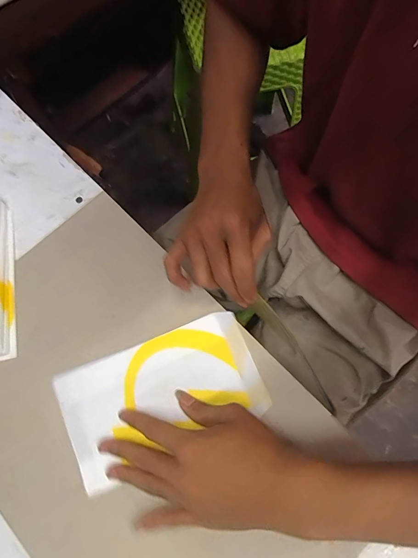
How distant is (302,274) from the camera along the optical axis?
16.75 inches

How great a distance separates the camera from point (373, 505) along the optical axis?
245 millimetres

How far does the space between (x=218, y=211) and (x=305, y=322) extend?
0.757ft

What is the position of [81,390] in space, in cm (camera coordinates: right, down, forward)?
(-12.5, 11.0, 34.4)

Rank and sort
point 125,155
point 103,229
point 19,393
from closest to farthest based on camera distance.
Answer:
point 19,393 < point 103,229 < point 125,155

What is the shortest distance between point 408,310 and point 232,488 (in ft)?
0.965

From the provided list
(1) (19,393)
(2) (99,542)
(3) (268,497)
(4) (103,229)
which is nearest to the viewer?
(3) (268,497)

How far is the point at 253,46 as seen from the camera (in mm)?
377

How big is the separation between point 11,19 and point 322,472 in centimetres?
57.6

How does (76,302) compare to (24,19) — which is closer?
(76,302)

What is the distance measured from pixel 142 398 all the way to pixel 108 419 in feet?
0.121

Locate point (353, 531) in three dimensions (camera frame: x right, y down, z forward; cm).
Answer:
(10.3, 17.9, 24.9)

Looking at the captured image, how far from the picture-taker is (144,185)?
127.8 centimetres

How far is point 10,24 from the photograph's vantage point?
425 mm

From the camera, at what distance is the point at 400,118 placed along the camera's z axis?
0.259 meters

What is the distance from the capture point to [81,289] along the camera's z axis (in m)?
0.382

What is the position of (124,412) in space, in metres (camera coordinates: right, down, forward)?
(-0.082, 0.129, 0.340)

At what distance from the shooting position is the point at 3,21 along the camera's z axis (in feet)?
1.356

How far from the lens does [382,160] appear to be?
294 mm

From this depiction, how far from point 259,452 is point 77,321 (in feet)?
0.728

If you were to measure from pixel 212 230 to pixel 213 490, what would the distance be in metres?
0.210

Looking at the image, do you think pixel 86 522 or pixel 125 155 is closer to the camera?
pixel 86 522

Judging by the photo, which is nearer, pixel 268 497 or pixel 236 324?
pixel 268 497
